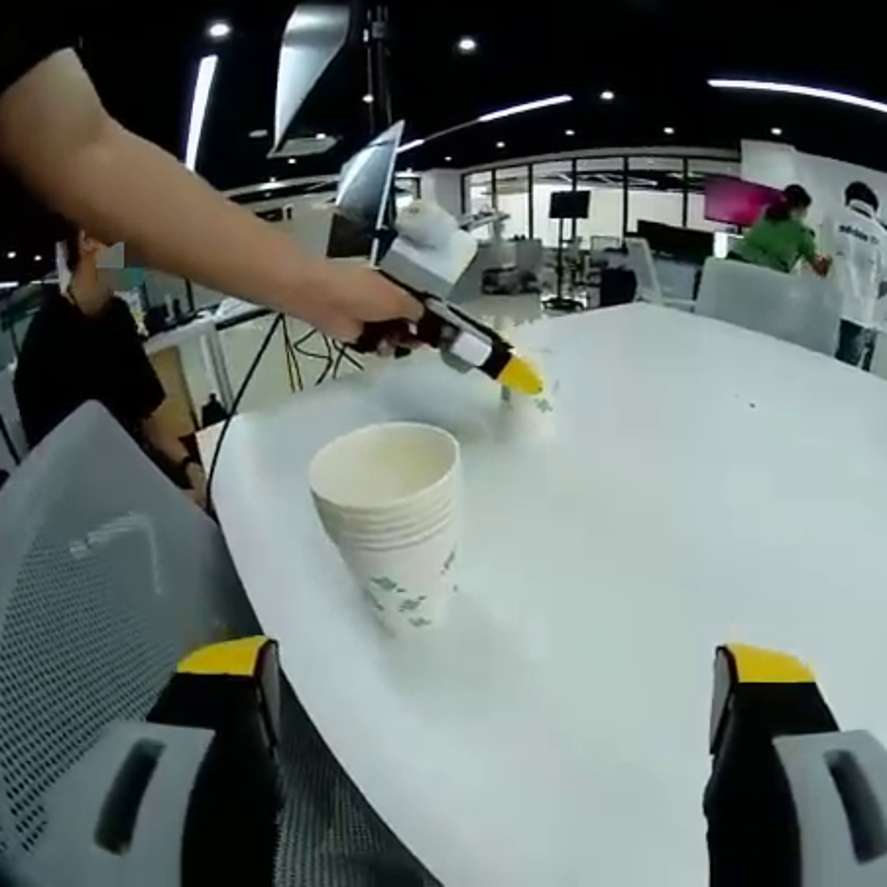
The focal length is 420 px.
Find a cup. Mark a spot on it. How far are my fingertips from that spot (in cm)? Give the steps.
Where the fingertips would meet: at (528, 618), depth ≈ 12.8 cm
Cup: at (384, 478), depth ≈ 22.2 cm
Forward = object depth − fingertip depth = 22.2 − 12.8 = 9.4 cm
Right of the fingertips ≈ -7.1 cm
Down from the fingertips ≈ -3.9 cm
Distance = √(forward² + right² + down²) = √(9.4² + (-7.1)² + (-3.9)²) = 12.4 cm
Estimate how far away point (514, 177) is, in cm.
497.4
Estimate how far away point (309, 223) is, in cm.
467.3
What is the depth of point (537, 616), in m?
0.239
